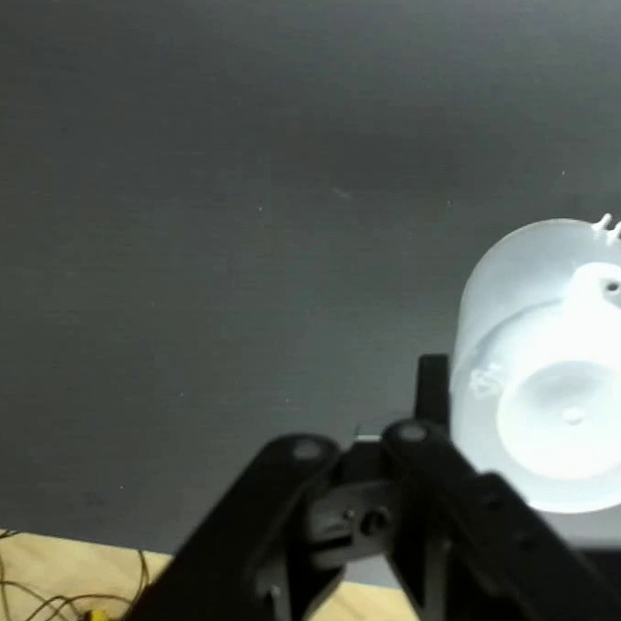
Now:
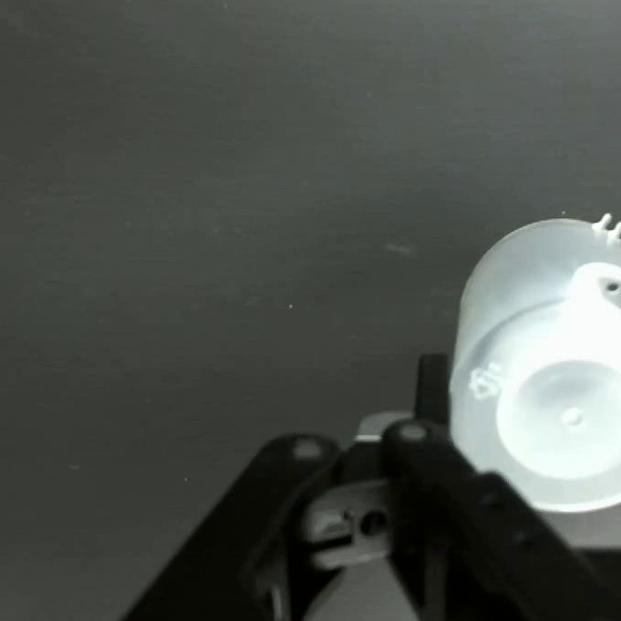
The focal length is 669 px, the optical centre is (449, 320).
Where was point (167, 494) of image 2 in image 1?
[131, 310]
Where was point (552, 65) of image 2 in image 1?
[462, 112]
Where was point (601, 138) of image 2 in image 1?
[481, 164]
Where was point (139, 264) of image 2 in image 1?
[161, 150]
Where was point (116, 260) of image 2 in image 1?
[146, 142]
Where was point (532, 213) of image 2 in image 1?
[428, 196]
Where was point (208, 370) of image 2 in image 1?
[188, 234]
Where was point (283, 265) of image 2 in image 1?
[260, 180]
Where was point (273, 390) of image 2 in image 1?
[229, 259]
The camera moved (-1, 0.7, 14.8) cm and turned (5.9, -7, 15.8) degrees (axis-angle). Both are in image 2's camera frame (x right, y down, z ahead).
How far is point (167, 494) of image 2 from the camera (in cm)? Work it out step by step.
Same point in image 1: (131, 310)
Lens distortion: small
With the camera's turn undone = (131, 310) rotated by (-5.9, 7, -15.8) degrees = (241, 450)
Parallax in x = 241 − 167 = 74 px
Pixels from centre = 241 − 449 = -208 px
Depth = (focal length × move right − pixels from centre × move ahead) / parallax = (669 × (-1) − (-208) × 14.8) / 74 = (-669 − (-3078.4)) / 74 = 2409.4 / 74 = 32.6 cm
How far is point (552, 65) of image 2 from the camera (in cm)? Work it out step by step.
Same point in image 1: (462, 112)
Lens distortion: small
With the camera's turn undone = (462, 112) rotated by (-5.9, 7, -15.8) degrees = (495, 177)
Parallax in y = 177 − 65 = 112 px
Pixels from centre = 177 − 320 = -143 px
Depth = (focal length × move down − pixels from centre × move ahead) / parallax = (669 × 0.7 − (-143) × 14.8) / 112 = (468.3 − (-2116.4)) / 112 = 2584.7 / 112 = 23.1 cm
